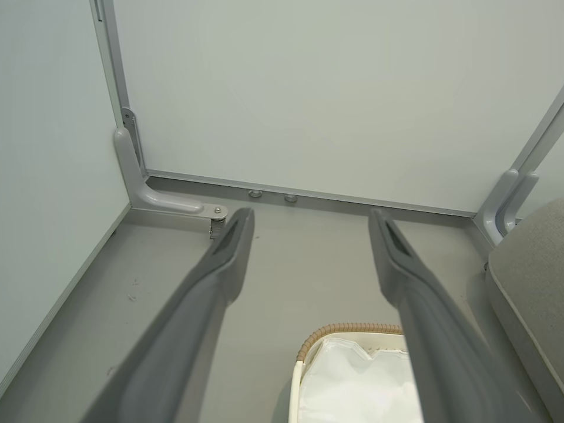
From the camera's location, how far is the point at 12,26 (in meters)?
0.307

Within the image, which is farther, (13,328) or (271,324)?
(271,324)

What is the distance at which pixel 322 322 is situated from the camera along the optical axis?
0.581m

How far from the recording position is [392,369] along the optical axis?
0.449 meters

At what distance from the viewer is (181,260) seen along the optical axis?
2.166 ft

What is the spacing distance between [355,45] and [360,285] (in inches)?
20.44

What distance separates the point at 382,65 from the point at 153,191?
566mm

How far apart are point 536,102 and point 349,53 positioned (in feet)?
1.501

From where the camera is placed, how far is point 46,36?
355 millimetres

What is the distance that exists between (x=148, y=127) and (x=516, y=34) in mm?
818

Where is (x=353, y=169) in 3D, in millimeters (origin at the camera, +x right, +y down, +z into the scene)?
(187, -110, 731)

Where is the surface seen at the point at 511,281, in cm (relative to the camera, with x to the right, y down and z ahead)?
(45.0, 13.8, 52.3)

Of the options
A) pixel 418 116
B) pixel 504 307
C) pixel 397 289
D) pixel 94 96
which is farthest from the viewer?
pixel 418 116

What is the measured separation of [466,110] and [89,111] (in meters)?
0.755

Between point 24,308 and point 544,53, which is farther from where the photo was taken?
point 544,53

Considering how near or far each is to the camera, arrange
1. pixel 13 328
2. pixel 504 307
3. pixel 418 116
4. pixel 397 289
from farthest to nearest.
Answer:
pixel 418 116 > pixel 504 307 > pixel 13 328 > pixel 397 289

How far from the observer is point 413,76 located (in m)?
0.579

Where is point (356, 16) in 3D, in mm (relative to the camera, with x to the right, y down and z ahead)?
(141, -373, 517)

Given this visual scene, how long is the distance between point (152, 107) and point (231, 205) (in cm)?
31.2

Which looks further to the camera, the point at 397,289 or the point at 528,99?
the point at 528,99

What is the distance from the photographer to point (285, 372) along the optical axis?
0.506m

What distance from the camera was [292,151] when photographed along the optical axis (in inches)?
27.78

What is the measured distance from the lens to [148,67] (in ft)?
1.958
